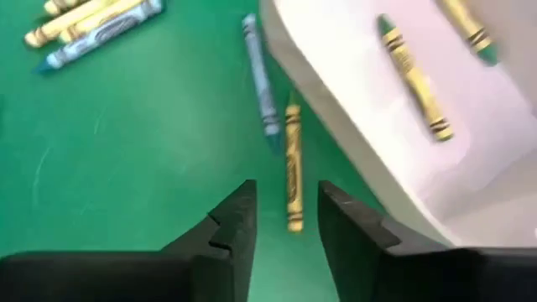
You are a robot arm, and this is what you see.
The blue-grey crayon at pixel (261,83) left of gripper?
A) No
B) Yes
B
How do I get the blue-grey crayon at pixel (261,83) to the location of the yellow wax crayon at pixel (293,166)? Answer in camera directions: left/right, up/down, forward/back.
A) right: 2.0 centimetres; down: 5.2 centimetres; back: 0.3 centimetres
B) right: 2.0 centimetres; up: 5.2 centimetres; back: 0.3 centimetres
A
